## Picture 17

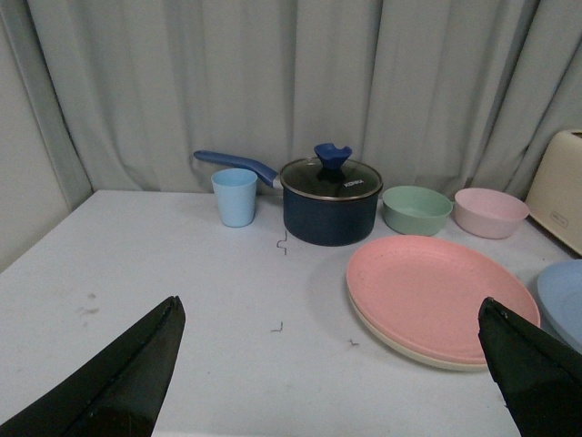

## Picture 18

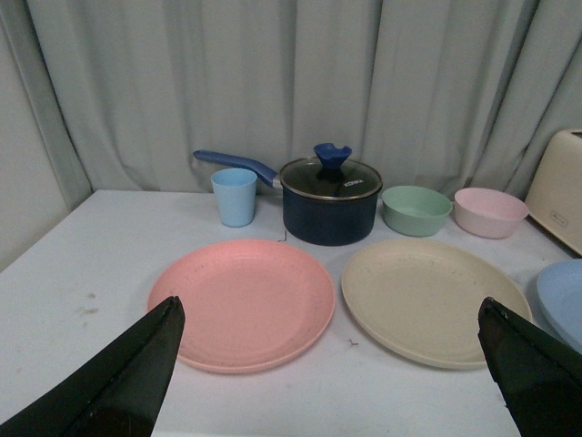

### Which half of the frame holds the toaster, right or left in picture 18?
right

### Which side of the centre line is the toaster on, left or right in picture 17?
right

